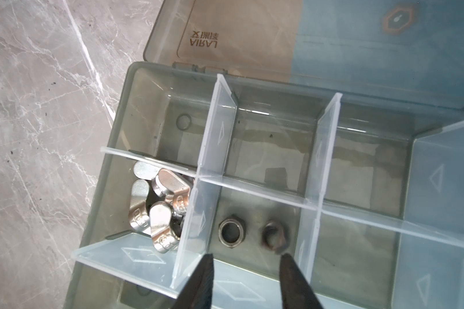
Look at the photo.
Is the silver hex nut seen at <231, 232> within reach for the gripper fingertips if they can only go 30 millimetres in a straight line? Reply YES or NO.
NO

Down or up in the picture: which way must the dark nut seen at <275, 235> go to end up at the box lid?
up

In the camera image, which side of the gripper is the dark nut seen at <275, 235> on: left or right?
right

